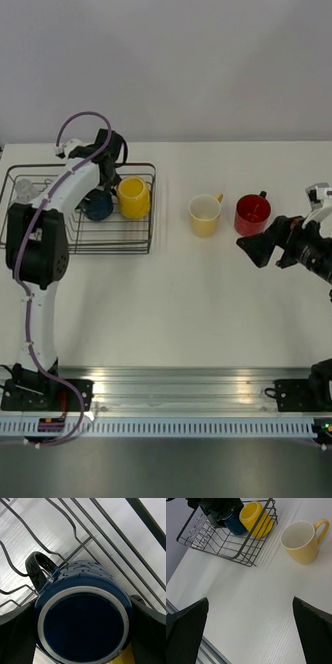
Operator: Taking depth into account, what's the distance between pixel column 216, row 585 and pixel column 167, row 569, in m?
Robot: My estimate is 0.407 m.
Operator: Taking depth into account, what's the distance between pixel column 192, row 585 and pixel column 286, row 645, in m?
Robot: My estimate is 0.473 m.
Operator: Taking depth into account, what's the distance between pixel column 240, row 525 and pixel column 289, row 530, in m?
Robot: My estimate is 0.227 m.
Operator: If I'm looking through this camera, how far away is pixel column 216, row 585, in m?
Robot: 0.566 m.
